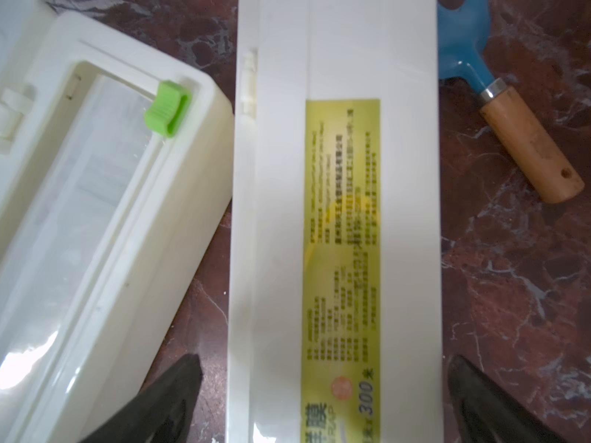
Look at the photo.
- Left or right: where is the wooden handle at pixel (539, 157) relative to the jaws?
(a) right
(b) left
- a
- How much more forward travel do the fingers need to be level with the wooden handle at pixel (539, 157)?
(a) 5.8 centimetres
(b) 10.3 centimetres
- b
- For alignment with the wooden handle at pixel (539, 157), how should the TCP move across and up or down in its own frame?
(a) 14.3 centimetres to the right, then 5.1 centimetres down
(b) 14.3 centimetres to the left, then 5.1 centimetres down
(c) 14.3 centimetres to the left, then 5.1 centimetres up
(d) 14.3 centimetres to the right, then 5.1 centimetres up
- d
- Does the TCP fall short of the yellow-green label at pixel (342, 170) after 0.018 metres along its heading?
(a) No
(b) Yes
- b
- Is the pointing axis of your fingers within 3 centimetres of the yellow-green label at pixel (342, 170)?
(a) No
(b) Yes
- a
